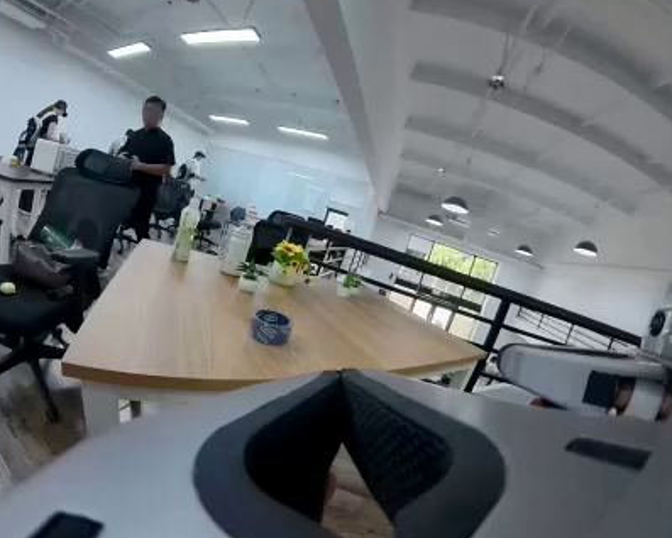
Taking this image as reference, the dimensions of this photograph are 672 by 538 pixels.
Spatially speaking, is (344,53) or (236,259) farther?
(344,53)

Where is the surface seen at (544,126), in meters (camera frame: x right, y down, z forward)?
(3.189, -2.139, 2.886)

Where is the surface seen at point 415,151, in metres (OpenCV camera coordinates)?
(1.732, -2.549, 5.059)

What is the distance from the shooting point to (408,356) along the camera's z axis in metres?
0.681

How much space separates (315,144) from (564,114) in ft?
15.763

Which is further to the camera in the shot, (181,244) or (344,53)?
(344,53)

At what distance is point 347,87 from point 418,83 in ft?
7.159

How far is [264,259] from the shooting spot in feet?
6.766

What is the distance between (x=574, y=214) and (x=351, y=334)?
22.772 feet

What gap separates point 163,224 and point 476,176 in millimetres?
6193

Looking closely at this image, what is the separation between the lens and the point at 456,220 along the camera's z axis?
5654mm

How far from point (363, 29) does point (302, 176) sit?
431.5 centimetres

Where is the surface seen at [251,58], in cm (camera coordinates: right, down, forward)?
(-140.8, -342.0, 328.3)

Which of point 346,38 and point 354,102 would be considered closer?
point 346,38

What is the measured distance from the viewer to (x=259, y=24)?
250.2 centimetres

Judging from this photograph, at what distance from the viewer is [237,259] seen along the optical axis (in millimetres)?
846

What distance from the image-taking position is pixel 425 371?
2.153 ft

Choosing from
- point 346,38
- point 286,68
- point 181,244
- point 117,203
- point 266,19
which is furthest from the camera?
point 286,68

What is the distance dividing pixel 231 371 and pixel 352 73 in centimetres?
195.8

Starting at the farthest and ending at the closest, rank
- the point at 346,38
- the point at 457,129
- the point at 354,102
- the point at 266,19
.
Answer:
1. the point at 457,129
2. the point at 266,19
3. the point at 354,102
4. the point at 346,38

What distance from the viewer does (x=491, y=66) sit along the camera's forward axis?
7.588ft

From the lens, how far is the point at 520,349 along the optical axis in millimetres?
139

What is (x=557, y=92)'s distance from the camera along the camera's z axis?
7.162ft
